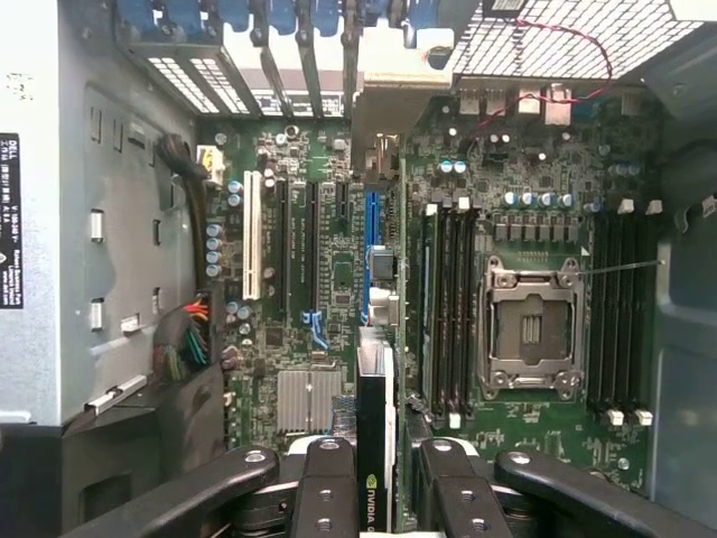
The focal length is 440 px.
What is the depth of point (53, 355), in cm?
16.4
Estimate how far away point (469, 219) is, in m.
0.305
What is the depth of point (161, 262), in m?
0.255
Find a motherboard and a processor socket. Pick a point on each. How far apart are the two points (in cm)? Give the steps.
Motherboard: at (509, 234), depth ~ 30.9 cm
Processor socket: at (531, 335), depth ~ 31.3 cm
Difference across the image ~ 7.4 cm
Depth difference = 31.3 - 30.9 = 0.4 cm
Total distance = sqrt(difference across the image**2 + depth difference**2) = sqrt(7.4**2 + 0.4**2) = 7.4 cm
